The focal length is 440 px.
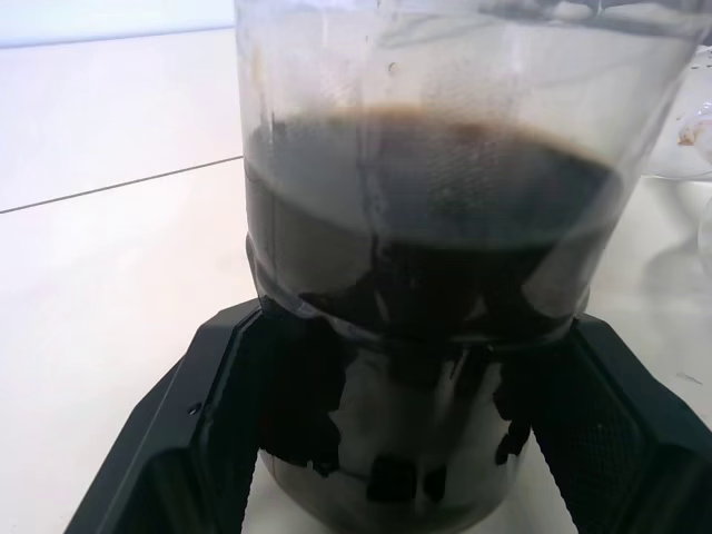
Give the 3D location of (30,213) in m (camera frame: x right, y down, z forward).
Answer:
(-0.149, -0.026, 0.198)

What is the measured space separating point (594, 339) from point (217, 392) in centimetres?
6.1

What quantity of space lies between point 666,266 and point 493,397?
0.15 m

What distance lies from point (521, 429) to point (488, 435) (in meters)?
0.01

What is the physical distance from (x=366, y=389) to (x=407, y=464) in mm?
19

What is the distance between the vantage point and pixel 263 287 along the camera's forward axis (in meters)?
0.08

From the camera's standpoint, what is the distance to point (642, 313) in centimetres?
16.0

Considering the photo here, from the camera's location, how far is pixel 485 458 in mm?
85

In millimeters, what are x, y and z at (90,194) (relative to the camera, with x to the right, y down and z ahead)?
(-129, -37, 211)

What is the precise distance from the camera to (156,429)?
2.35 inches

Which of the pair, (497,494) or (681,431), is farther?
(497,494)

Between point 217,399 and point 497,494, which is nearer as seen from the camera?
point 217,399

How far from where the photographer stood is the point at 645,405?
2.42 inches

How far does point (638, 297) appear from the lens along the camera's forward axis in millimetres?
167

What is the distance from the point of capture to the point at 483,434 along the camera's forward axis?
0.08 metres

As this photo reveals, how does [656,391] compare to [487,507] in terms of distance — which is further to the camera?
[487,507]

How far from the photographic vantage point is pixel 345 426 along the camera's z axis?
3.00 inches

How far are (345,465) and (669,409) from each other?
5.3 cm

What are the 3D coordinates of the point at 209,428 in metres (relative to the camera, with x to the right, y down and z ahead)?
(-0.020, 0.022, 0.060)

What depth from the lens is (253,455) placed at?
7.7 cm

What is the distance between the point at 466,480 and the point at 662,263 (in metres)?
0.15
